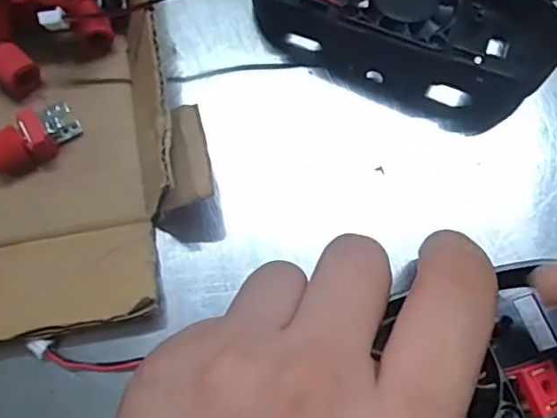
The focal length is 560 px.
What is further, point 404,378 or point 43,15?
point 43,15

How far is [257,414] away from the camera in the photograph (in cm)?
12.7

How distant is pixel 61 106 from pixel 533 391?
17.6 cm

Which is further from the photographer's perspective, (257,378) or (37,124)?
(37,124)

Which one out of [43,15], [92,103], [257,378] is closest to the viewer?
[257,378]

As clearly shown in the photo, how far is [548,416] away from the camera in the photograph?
0.504ft

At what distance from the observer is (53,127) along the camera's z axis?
0.198 m

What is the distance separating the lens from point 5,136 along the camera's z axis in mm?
199

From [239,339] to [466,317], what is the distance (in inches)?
2.18

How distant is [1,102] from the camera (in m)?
0.214

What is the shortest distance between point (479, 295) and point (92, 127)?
0.488 ft

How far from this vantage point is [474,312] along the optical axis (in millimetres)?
139

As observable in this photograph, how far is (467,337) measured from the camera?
0.136 meters

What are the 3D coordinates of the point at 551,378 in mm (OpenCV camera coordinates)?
(77, 48, 159)

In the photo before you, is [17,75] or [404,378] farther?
[17,75]

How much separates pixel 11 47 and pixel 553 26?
0.650 ft

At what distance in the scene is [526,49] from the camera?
21.1 cm

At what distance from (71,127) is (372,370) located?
139mm

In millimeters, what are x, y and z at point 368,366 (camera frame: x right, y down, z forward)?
(22, 38, 136)

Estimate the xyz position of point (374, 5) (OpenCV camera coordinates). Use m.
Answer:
(0.035, -0.074, 0.206)

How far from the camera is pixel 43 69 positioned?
0.212m

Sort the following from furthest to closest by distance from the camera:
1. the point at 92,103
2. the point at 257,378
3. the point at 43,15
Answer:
the point at 92,103
the point at 43,15
the point at 257,378
